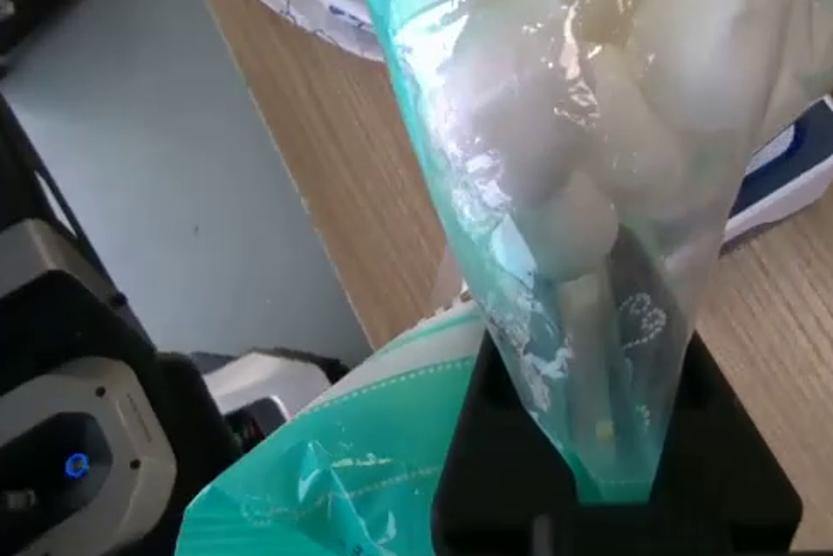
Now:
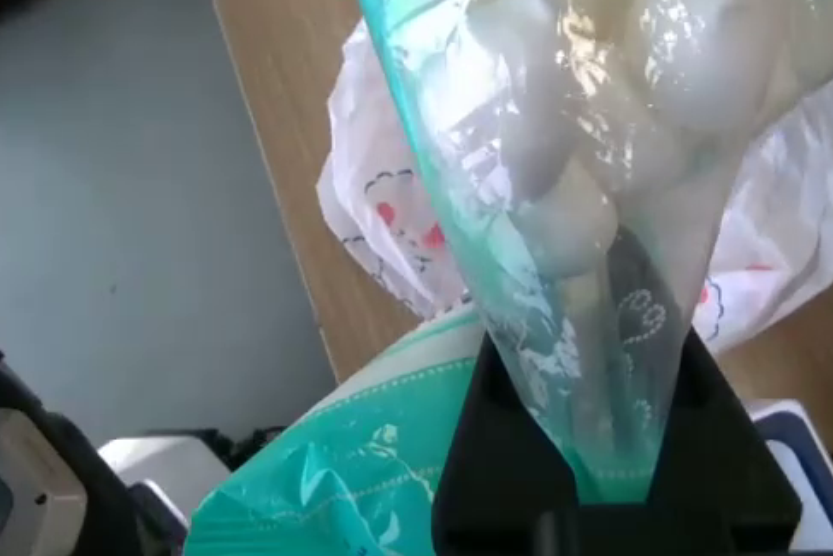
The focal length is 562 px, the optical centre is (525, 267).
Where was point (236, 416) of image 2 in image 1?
[313, 323]
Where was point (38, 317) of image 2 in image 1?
[142, 254]
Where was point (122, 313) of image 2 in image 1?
[207, 243]
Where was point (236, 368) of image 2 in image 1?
[307, 279]
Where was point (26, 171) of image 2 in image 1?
[116, 129]
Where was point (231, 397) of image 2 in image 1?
[306, 306]
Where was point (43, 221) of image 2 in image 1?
[134, 170]
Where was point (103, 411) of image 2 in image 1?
[203, 330]
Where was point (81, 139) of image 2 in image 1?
[153, 92]
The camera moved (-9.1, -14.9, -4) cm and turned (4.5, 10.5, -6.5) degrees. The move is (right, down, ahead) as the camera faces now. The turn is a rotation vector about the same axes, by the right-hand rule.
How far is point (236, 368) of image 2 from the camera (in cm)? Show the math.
In image 1: (307, 279)
Lens distortion: small
Corrected for the turn = (307, 279) rotated by (-4.5, -10.5, 6.5) degrees = (175, 293)
Shift in y = 293 - 368 = -75 px
Pixels from centre = 293 - 267 = 26 px
Depth = (focal length * move down - pixels from centre * move ahead) / shift = (562 * (-14.9) - 26 * (-4)) / (-75) = (-8373.8 - (-104)) / (-75) = -8269.8 / (-75) = 110.3 cm
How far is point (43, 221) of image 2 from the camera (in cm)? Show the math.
In image 1: (134, 170)
Lens distortion: small
Corrected for the turn = (134, 170) rotated by (-4.5, -10.5, 6.5) degrees = (-21, 147)
Shift in y = 147 - 221 = -74 px
Pixels from centre = 147 - 267 = -120 px
Depth = (focal length * move down - pixels from centre * move ahead) / shift = (562 * (-14.9) - (-120) * (-4)) / (-74) = (-8373.8 - 480) / (-74) = -8853.8 / (-74) = 119.6 cm
